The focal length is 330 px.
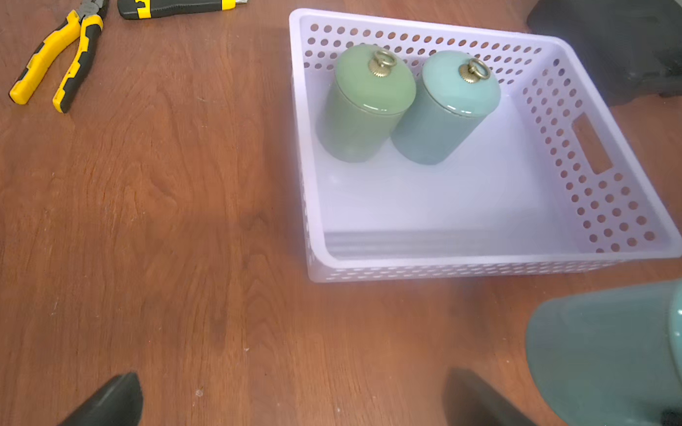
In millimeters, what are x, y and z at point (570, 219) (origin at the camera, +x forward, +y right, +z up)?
(421, 259, -5)

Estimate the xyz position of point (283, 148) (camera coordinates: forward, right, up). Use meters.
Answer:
(0.352, -0.065, 0.066)

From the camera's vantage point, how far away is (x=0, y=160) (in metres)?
0.259

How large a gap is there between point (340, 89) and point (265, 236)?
14.7 cm

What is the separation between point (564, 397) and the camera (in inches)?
8.82

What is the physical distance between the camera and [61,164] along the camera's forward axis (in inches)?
10.79

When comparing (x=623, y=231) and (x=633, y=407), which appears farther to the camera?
(x=623, y=231)

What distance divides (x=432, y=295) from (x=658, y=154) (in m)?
0.424

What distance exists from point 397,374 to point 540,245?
21.6cm

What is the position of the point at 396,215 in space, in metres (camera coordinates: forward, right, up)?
(0.361, 0.055, -0.002)

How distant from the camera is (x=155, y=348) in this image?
9.73 inches

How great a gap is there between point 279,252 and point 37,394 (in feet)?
0.668

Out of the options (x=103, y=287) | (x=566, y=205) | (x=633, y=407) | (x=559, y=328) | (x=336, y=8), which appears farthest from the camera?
(x=336, y=8)

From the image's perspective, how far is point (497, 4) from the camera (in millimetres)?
586

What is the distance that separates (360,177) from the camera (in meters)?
0.366

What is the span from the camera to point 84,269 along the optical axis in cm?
25.0

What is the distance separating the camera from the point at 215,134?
33.4 centimetres

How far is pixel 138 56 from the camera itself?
34.3cm

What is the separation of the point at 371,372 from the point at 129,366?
0.195 meters

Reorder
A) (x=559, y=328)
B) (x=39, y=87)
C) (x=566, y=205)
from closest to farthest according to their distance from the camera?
1. (x=559, y=328)
2. (x=39, y=87)
3. (x=566, y=205)

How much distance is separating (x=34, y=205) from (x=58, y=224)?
0.094 ft

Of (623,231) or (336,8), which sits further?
(336,8)
